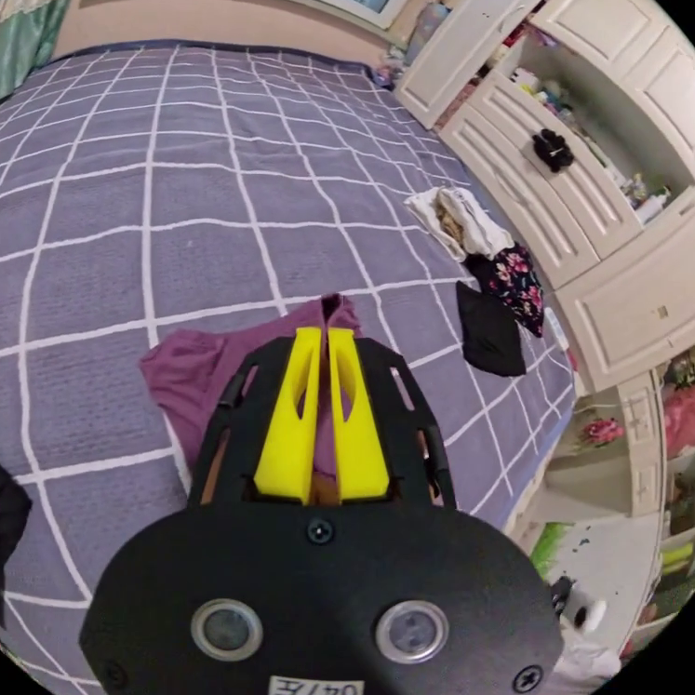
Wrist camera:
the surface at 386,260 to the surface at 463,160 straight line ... 97.3 cm.
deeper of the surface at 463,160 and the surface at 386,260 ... The surface at 463,160.
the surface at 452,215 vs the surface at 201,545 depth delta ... 61.4 cm.
